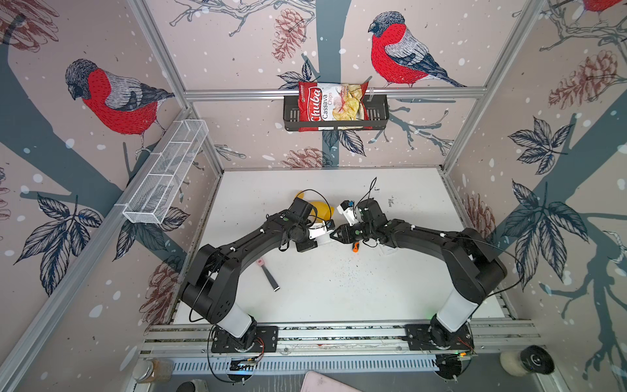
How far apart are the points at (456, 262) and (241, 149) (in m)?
1.04
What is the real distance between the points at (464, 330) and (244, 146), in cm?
114.4
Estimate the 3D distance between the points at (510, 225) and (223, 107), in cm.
121.0
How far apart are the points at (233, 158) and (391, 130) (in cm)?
80.0
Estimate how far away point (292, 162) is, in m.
1.26
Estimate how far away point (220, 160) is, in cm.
123.9
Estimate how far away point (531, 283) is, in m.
0.77
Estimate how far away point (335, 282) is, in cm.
86.7
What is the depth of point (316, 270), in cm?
89.0
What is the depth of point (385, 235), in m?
0.68
